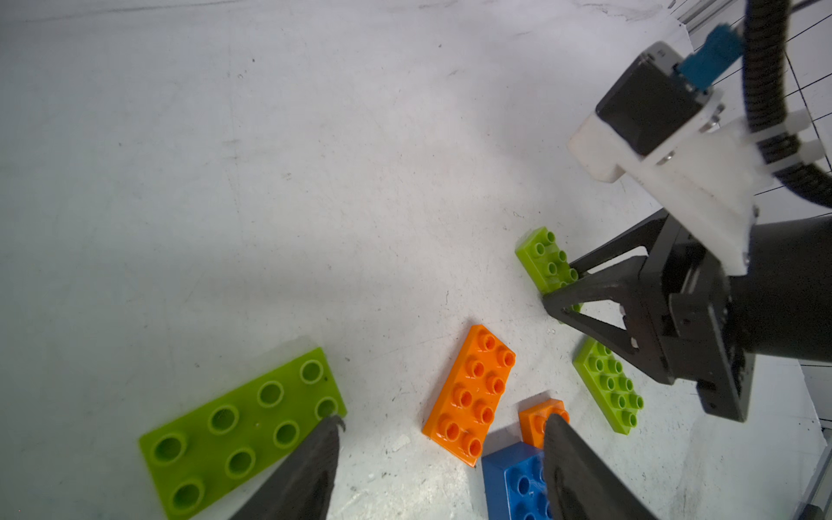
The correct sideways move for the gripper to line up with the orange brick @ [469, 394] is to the right.
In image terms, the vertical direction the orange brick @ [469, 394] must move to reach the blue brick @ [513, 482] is down.
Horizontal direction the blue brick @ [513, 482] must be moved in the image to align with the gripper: left.
